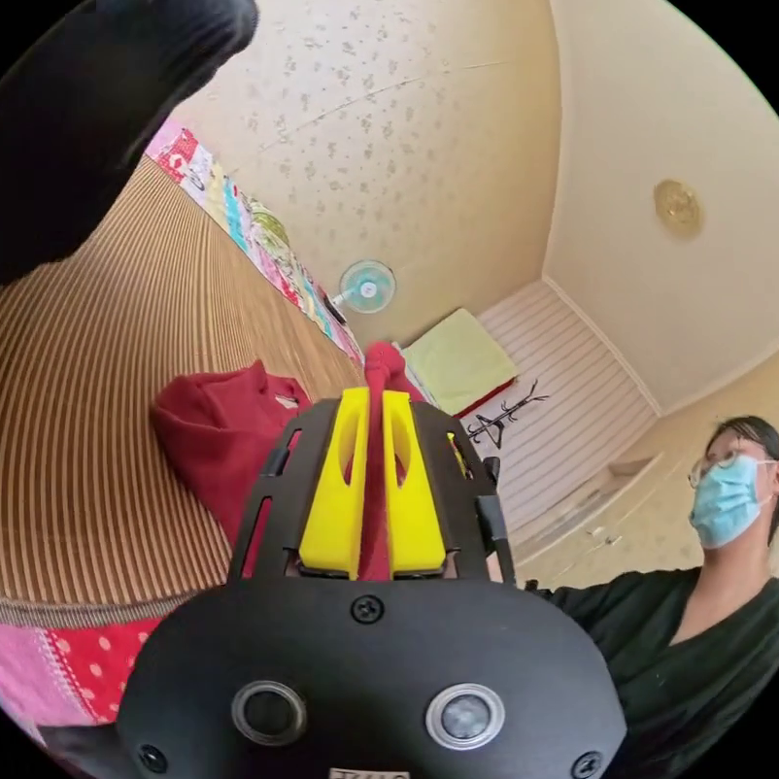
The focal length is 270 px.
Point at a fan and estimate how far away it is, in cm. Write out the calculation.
Location: (367, 287)
Edge pixels: (356, 312), (378, 261)
Apparent size = √((378 − 356)² + (312 − 261)²) = 56 px
Actual size ≈ 47.4 cm
Depth = focal length × actual size ÷ apparent size = 270 × 47.4 ÷ 56 = 228.5 cm
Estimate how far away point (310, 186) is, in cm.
161.6
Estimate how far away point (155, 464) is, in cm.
22.9
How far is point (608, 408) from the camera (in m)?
3.03
